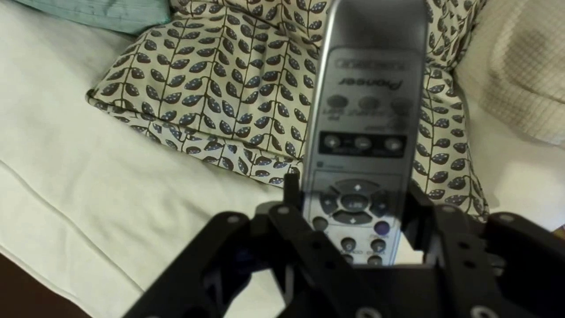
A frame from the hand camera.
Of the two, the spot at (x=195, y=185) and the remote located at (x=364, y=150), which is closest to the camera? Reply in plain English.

The remote located at (x=364, y=150) is the nearer one.

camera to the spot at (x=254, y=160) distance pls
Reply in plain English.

The camera is 15 inches from the spot at (x=254, y=160).

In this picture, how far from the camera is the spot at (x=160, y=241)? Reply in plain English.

Close to 14 inches.

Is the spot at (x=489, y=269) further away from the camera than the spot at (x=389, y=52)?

no

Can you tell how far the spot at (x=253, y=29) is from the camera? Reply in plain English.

Roughly 16 inches.

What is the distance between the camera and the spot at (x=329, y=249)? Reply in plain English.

Depth: 4 inches.

